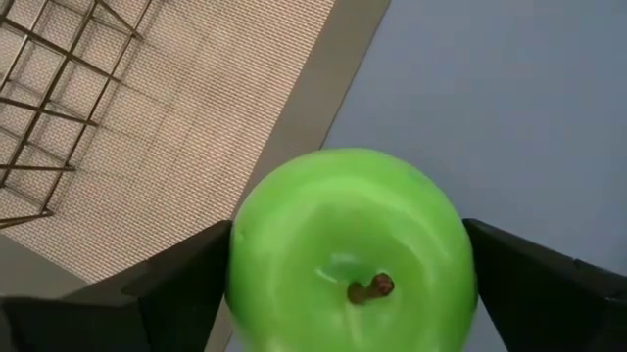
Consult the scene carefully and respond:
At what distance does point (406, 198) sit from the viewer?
0.260ft

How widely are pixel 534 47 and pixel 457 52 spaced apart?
0.116 feet

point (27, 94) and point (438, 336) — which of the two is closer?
point (438, 336)

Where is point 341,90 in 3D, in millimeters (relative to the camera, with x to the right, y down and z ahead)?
(12, -41, 150)

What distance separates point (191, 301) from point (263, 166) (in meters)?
0.08

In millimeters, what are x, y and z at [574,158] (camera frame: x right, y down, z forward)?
(120, -8, 144)

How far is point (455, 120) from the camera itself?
147mm

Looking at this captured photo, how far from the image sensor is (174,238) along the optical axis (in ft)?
0.50

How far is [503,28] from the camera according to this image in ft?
0.48

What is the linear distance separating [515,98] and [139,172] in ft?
0.60

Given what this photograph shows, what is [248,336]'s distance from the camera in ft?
0.26

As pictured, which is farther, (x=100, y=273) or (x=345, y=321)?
(x=100, y=273)

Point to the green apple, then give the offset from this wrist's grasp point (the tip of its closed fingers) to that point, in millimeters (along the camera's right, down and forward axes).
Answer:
(353,248), offset (-1, -1, -32)

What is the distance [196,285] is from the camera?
7.9 cm

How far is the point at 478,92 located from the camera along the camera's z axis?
0.15m

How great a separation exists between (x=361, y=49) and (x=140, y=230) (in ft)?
0.45

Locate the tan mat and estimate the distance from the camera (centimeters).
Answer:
[197,128], 15.2 centimeters

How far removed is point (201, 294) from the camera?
8.2 centimetres
